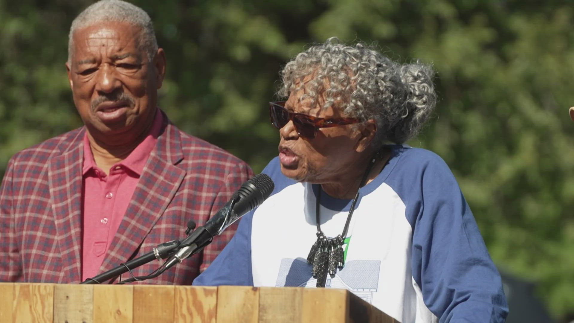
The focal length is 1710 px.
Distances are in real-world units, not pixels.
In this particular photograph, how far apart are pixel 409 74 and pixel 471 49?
31.2 ft

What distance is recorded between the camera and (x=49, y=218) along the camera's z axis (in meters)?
7.52

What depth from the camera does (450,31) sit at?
626 inches

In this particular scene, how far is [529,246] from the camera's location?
18.3m

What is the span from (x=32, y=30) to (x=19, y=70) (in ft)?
1.33

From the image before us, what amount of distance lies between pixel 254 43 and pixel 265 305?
11.4 metres

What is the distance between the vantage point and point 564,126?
17.5 m

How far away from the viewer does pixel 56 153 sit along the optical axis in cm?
794

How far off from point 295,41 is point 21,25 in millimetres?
2578

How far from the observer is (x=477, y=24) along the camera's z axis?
16234mm

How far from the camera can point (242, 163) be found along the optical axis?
776cm

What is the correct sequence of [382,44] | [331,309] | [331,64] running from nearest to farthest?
[331,309] < [331,64] < [382,44]

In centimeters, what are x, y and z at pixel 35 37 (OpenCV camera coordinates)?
(-236, -116, 1605)

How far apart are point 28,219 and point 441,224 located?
2578 mm

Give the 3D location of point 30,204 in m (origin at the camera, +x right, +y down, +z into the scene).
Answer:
(-1.14, 0.19, 7.62)

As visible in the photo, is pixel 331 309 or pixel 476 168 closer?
pixel 331 309

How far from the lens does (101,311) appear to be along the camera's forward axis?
15.4 feet

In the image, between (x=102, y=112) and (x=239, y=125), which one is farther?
(x=239, y=125)

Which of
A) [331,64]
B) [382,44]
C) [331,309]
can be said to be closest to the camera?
[331,309]

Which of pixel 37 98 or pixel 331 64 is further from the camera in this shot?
pixel 37 98

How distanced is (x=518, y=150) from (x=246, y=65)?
9.29ft

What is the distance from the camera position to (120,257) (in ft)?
23.3

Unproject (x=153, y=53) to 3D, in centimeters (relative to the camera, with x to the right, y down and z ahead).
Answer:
(-61, -49, 785)
